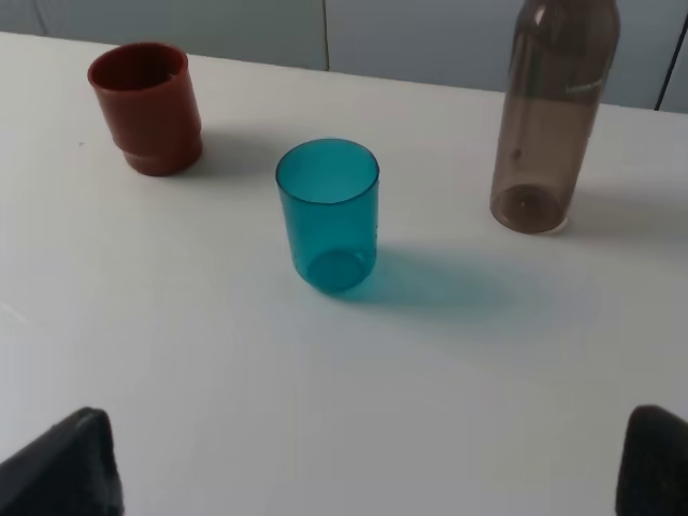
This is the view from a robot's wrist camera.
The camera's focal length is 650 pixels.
pixel (183, 346) depth value (cm): 45.0
pixel (646, 71) compared to pixel (43, 331), nearer: pixel (43, 331)
pixel (404, 332) distance from lens (cm): 45.0
pixel (282, 328) distance from viewpoint (cm): 45.6
Euclidean pixel (43, 331)–pixel (404, 332) (cm): 25.3
d(pixel (120, 453), pixel (475, 372)) (cm): 22.7
